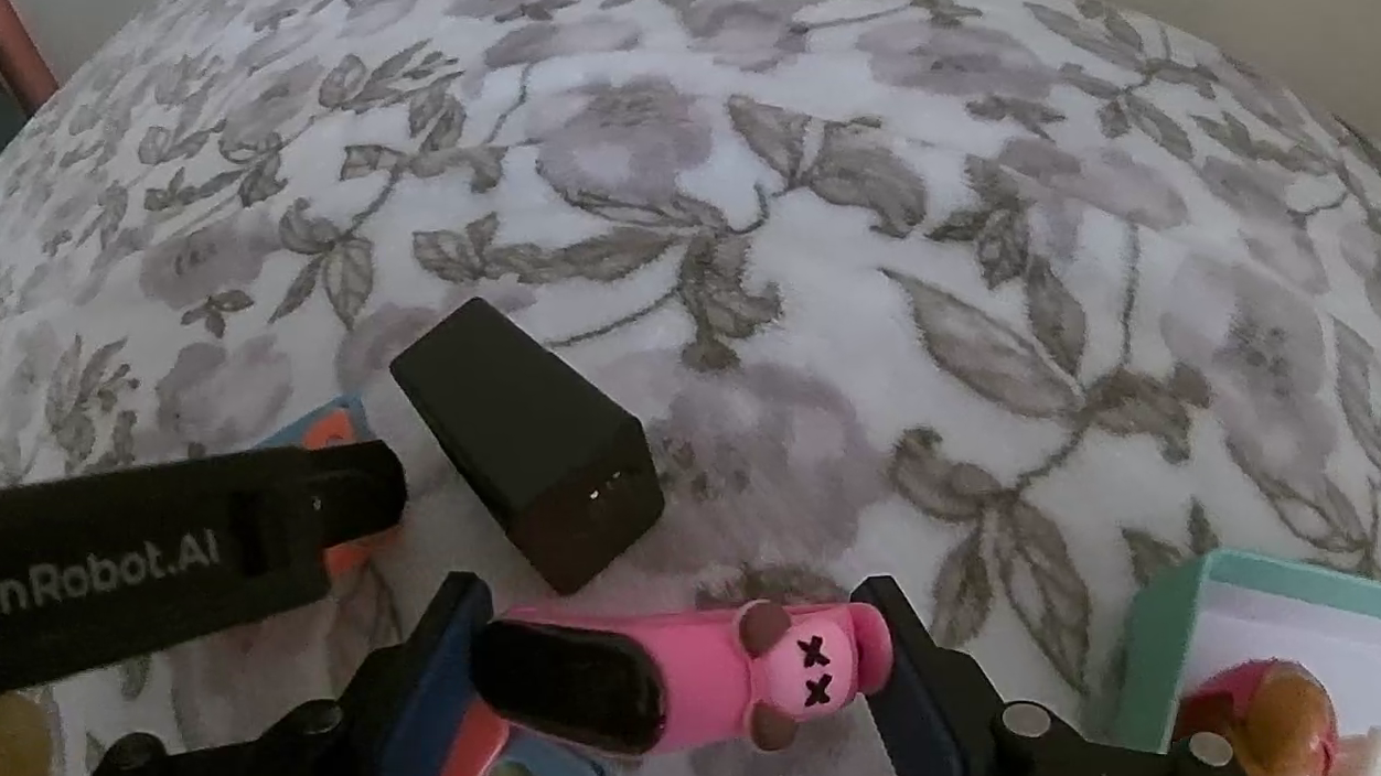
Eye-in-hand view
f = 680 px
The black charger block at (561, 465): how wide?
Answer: 2.8 cm
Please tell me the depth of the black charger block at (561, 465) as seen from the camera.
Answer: 11.2 cm
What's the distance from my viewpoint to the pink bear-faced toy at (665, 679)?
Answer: 7.6 cm
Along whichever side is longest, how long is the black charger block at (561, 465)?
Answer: 6.0 cm
